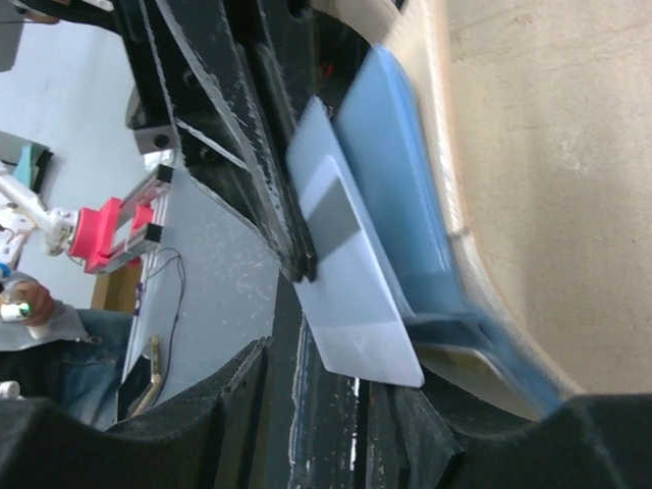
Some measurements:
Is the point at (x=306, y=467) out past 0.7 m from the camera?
No.
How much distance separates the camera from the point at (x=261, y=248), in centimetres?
44.0 cm.
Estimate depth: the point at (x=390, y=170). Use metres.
0.101 m.
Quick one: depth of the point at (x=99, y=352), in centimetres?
98.4 cm.
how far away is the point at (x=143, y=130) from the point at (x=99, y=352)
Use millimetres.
962 mm.
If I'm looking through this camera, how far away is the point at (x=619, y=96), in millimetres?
202 mm.
